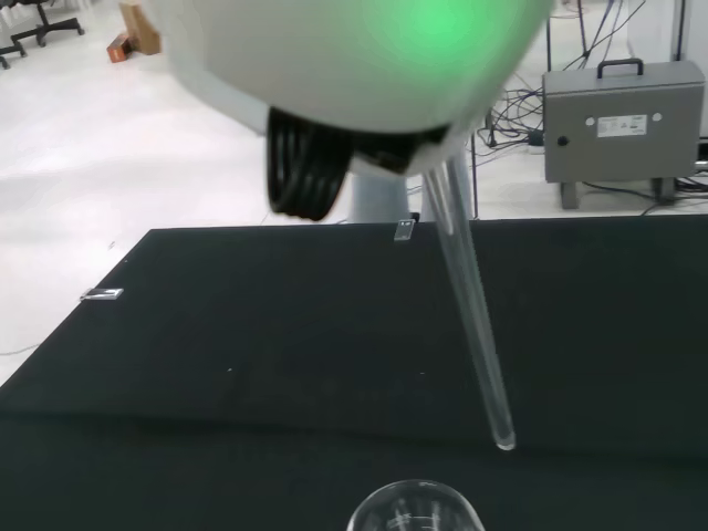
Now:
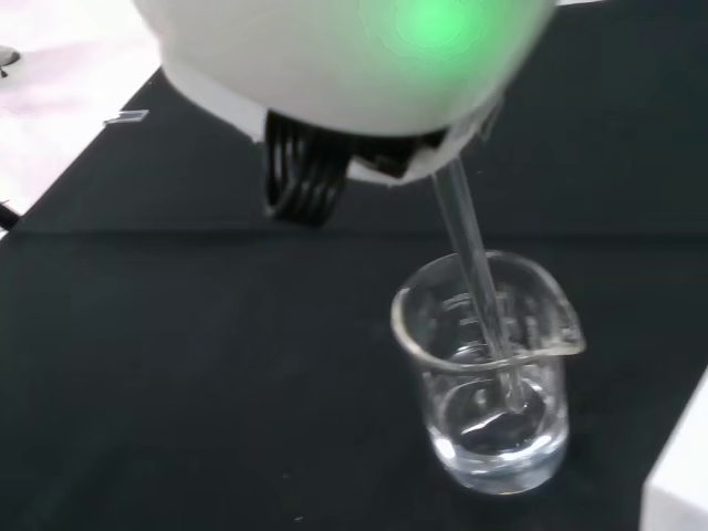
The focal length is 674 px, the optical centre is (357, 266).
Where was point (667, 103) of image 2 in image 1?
[574, 320]
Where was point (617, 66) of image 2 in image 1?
[534, 282]
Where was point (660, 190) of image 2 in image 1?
[569, 404]
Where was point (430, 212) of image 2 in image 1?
[376, 411]
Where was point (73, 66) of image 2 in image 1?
[32, 201]
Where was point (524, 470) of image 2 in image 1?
out of view
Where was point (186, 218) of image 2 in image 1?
[153, 404]
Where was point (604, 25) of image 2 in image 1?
[524, 242]
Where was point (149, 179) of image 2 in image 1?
[120, 361]
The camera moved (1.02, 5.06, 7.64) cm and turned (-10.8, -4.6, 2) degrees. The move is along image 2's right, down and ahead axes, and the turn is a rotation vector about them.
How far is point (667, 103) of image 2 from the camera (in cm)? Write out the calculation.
Same point in image 1: (574, 320)
Lens distortion: small
Corrected for the turn = (574, 320) rotated by (10.8, 4.6, -2) degrees = (636, 183)
Parallax in y = 183 − 103 = 80 px
Pixels from centre = 183 − 266 = -83 px
Depth = (focal length × move down − pixels from centre × move ahead) ÷ parallax = (674 × 5.06 − (-83) × 7.64) ÷ 80 = (3410.44 − (-634.12)) ÷ 80 = 4044.56 ÷ 80 = 50.6 cm
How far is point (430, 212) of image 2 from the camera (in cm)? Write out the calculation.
Same point in image 1: (376, 411)
Lens distortion: small
Corrected for the turn = (376, 411) rotated by (10.8, 4.6, -2) degrees = (432, 281)
Parallax in y = 281 − 212 = 69 px
Pixels from centre = 281 − 266 = 15 px
Depth = (focal length × move down − pixels from centre × move ahead) ÷ parallax = (674 × 5.06 − 15 × 7.64) ÷ 69 = (3410.44 − 114.6) ÷ 69 = 3295.84 ÷ 69 = 47.8 cm
